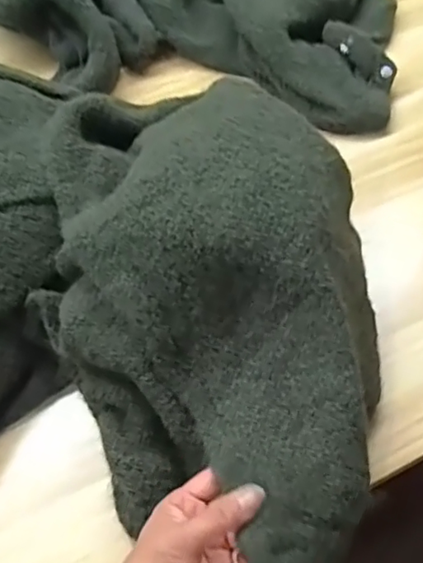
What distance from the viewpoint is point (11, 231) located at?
513mm

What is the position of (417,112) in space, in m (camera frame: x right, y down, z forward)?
(0.266, -0.217, 0.712)

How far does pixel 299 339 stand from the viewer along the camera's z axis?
0.426 m

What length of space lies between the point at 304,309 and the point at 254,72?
0.459 metres

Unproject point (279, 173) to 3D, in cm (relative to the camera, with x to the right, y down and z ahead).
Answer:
(5.7, -8.9, 46.3)

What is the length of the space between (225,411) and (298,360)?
69 mm

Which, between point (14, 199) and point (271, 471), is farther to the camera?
point (14, 199)

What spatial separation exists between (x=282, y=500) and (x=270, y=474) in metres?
0.020

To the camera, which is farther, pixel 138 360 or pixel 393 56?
pixel 393 56

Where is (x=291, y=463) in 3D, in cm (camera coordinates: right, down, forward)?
(5.5, 12.6, 37.2)

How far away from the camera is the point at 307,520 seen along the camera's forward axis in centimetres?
35.0

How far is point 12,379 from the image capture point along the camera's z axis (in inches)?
19.70

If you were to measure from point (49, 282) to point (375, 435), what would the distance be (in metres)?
0.317

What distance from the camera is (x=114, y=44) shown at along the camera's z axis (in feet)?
2.589

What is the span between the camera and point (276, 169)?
46.6 cm

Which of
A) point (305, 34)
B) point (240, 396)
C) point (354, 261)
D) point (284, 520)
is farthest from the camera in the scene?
point (305, 34)

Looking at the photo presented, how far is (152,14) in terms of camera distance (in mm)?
826

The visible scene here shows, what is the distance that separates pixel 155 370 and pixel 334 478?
6.24 inches

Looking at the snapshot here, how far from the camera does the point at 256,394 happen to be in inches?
16.67

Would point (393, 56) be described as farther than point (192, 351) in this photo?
Yes

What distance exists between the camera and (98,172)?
0.548 metres

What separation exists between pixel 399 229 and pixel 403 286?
0.262 ft

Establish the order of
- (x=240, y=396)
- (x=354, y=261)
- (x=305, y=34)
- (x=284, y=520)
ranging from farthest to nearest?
(x=305, y=34), (x=354, y=261), (x=240, y=396), (x=284, y=520)
